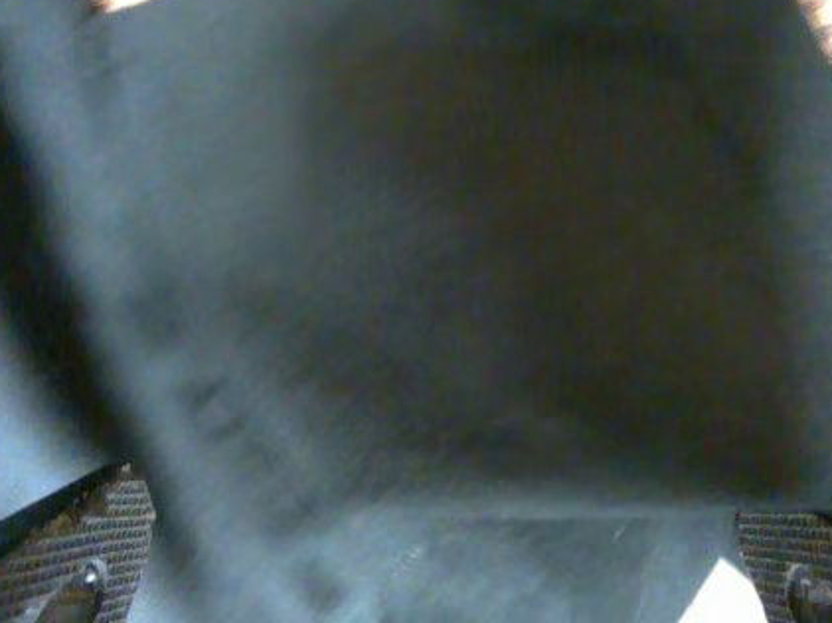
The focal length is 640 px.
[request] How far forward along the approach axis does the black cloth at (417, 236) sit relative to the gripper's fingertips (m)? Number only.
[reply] 0.026
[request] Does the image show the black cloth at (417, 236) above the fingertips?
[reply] yes
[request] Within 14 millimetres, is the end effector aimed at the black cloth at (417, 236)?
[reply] no
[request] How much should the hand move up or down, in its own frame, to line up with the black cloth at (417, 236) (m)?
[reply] up 0.031
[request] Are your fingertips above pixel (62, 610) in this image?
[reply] yes
